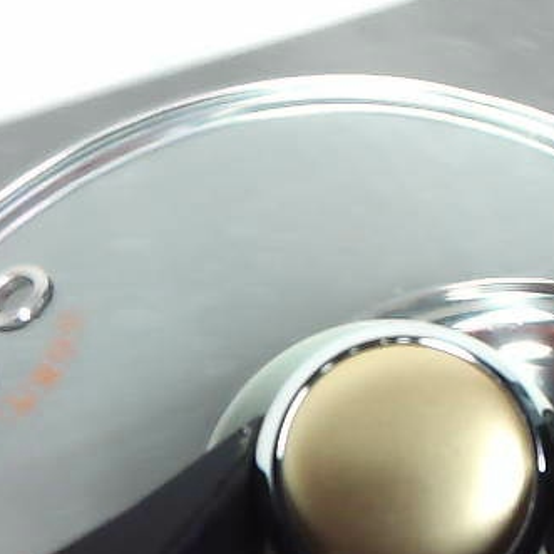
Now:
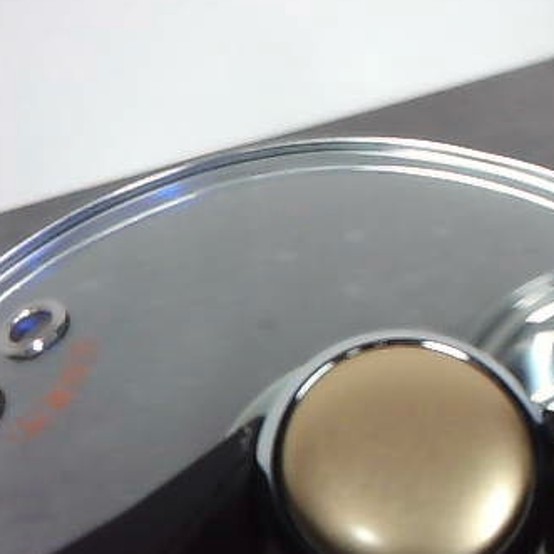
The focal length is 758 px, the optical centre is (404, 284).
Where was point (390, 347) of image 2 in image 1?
moved
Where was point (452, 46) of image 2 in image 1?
[239, 3]
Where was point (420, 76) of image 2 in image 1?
[204, 39]
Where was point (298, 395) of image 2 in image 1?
moved
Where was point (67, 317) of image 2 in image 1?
moved
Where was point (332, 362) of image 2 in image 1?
moved
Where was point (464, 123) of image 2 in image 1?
hidden
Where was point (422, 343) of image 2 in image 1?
moved
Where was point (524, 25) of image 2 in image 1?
out of view
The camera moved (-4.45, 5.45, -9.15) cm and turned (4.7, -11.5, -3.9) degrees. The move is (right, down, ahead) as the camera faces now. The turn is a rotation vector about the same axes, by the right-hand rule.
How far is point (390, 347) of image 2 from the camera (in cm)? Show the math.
Same point in image 1: it moved, so can't triangulate
Depth: about 11.8 cm
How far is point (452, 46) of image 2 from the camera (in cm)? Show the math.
Same point in image 1: (239, 3)
Lens distortion: small
Corrected for the turn = (239, 3) rotated by (-4.7, 11.5, 3.9) degrees = (412, 72)
Shift in x = 412 - 452 = -40 px
Pixels from centre = 412 - 404 = 8 px
Depth = (focal length * move right - pixels from centre * move ahead) / shift = (758 * (-4.45) - 8 * (-9.15)) / (-40) = (-3373.1 - (-73.2)) / (-40) = -3299.9 / (-40) = 82.5 cm
